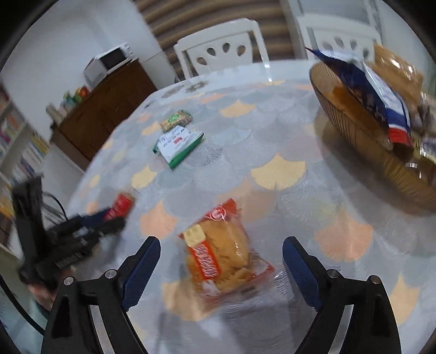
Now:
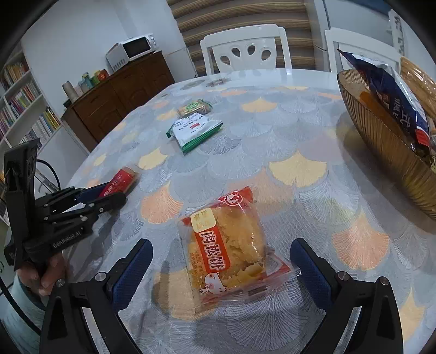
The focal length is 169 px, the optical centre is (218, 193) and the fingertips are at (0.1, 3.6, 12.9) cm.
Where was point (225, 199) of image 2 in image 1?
[211, 215]
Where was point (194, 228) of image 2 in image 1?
[188, 243]
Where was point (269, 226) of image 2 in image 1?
[255, 231]
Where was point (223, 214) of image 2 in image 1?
[210, 228]
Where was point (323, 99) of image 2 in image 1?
[300, 92]
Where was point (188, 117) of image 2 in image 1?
[170, 131]
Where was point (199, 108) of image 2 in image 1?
[180, 120]
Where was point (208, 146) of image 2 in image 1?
[193, 159]
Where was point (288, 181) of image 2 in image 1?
[270, 186]
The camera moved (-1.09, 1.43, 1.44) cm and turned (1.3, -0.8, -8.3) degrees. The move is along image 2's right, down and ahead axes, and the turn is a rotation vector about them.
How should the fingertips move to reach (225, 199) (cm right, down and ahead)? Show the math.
In image 1: (211, 215)
Lens distortion: small
With the camera's turn undone = (211, 215) rotated by (-1.3, 0.8, 8.3) degrees = (210, 218)
Shift in y = 218 - 199 = 19 px
Pixels from centre = 218 - 193 = 25 px
Depth = (focal length · move down - pixels from centre · move ahead) / shift = (169 · 1.43 - 25 · 1.44) / 19 = (241.67 - 36) / 19 = 205.67 / 19 = 10.8 cm
Right of the camera = (x - centre x) · depth / focal length = (225 - 218) · 10.8 / 169 = 0.4 cm
Down from the camera = (y - centre y) · depth / focal length = (199 - 193) · 10.8 / 169 = 0.4 cm
Offset = (right, down, depth) - fingertips = (0.4, 0.4, 10.8) - (0.1, 3.6, 12.9) = (0.3, -3.2, -2.1) cm
Between the fingers? no
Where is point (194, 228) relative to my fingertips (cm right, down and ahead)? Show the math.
In image 1: (188, 243)
Lens distortion: too large to triangulate
Depth ≈ 10.9 cm
Right of the camera = (x - centre x) · depth / focal length = (194 - 218) · 10.9 / 169 = -1.5 cm
Down from the camera = (y - centre y) · depth / focal length = (228 - 193) · 10.9 / 169 = 2.3 cm
Offset = (right, down, depth) - fingertips = (-1.5, 2.3, 10.9) - (0.1, 3.6, 12.9) = (-1.6, -1.3, -2.0) cm
Between the fingers? maybe
